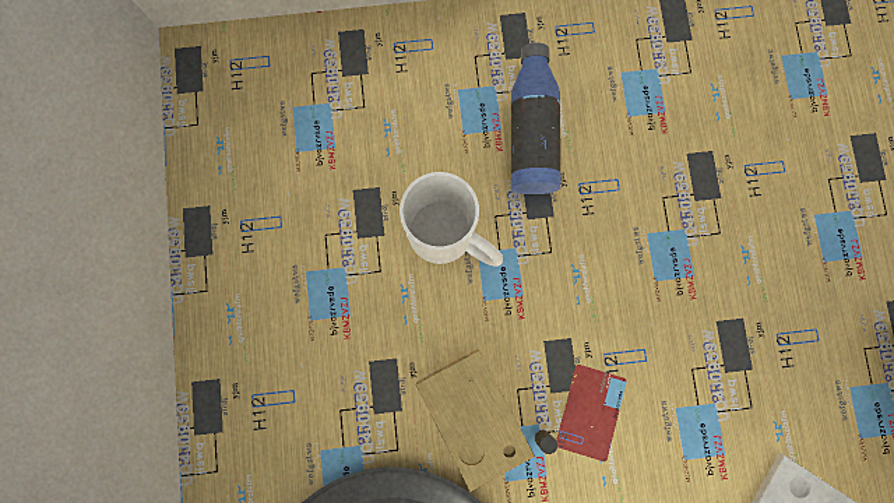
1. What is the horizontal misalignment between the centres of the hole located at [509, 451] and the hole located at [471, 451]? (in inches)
1.4
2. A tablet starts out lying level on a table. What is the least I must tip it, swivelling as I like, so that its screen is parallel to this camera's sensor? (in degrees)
7
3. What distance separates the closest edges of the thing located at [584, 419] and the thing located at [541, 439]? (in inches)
0.2
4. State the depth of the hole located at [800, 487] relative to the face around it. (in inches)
0.2
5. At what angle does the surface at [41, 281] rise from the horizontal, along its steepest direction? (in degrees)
90
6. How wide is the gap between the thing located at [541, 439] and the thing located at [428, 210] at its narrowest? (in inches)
6.7
